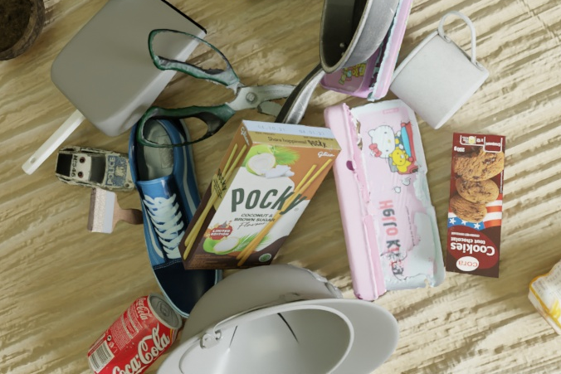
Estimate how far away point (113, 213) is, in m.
0.844
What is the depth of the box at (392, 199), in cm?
79.0
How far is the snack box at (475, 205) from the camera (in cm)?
77.9
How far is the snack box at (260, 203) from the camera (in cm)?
78.2
